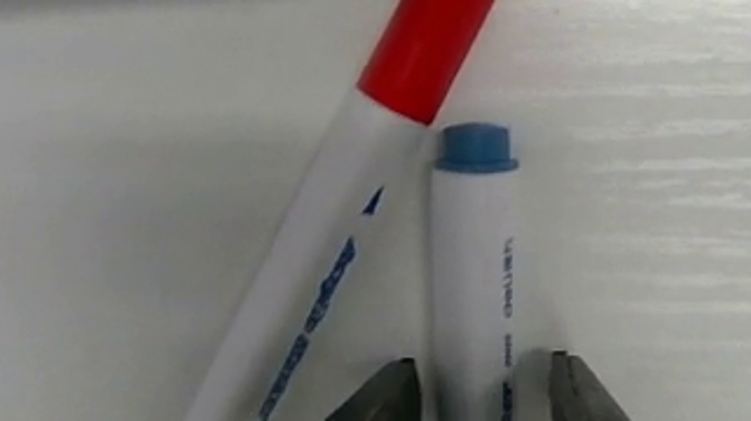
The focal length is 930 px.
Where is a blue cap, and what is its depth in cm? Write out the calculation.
Location: (473, 148)
Edges: (441, 148), (508, 148)
Span in the image = 508 - 441 = 67 px
Actual span: about 1.0 cm
Depth = focal length * actual span / span in the image = 930 * 1.0 / 67 = 13.9 cm
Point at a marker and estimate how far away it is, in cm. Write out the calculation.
Location: (375, 136)
Edges: (284, 213), (362, 251)
Span in the image = sqrt((362 - 284)^2 + (251 - 213)^2) = 87 px
Actual span: about 1.3 cm
Depth = focal length * actual span / span in the image = 930 * 1.3 / 87 = 13.9 cm
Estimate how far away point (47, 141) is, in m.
0.14
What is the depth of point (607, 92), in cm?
14.2
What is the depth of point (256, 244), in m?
0.14
